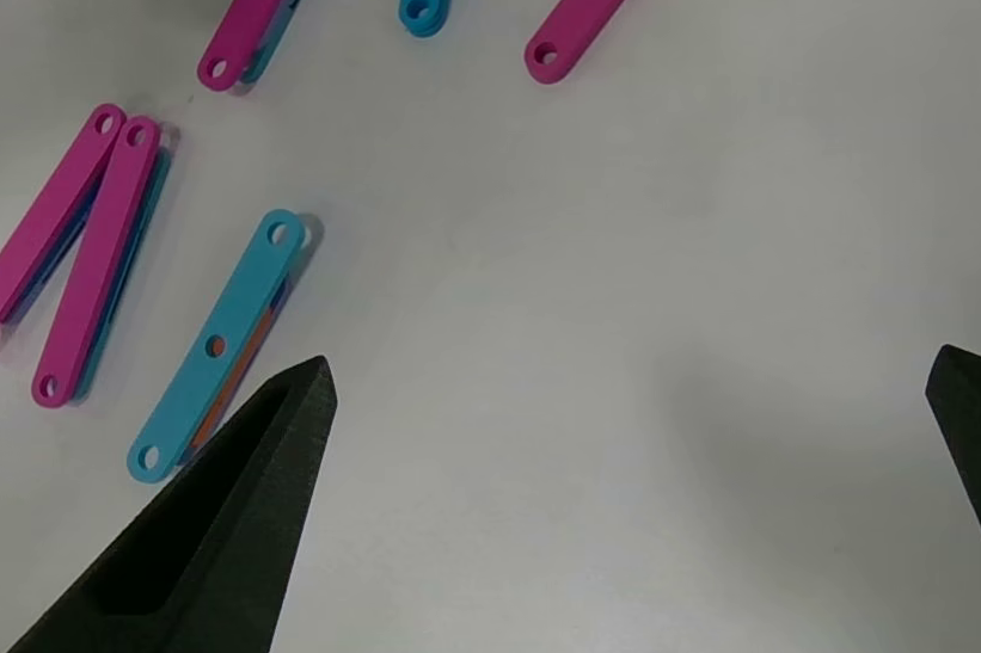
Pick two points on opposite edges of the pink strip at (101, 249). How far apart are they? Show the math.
Physical span ≈ 12.8 cm
Edges: (47, 406), (147, 118)
Span in the image = √((147 − 47)² + (406 − 118)²) = 305 px
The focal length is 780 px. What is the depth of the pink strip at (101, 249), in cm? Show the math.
Depth = focal length × physical span ÷ span in the image = 780 × 12.8 ÷ 305 = 32.7 cm
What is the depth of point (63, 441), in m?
0.327
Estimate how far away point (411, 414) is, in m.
0.285
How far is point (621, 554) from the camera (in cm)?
25.5
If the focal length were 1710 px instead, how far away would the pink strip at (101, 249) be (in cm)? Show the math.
Depth = focal length × physical span ÷ span in the image = 1710 × 12.8 ÷ 305 = 71.8 cm
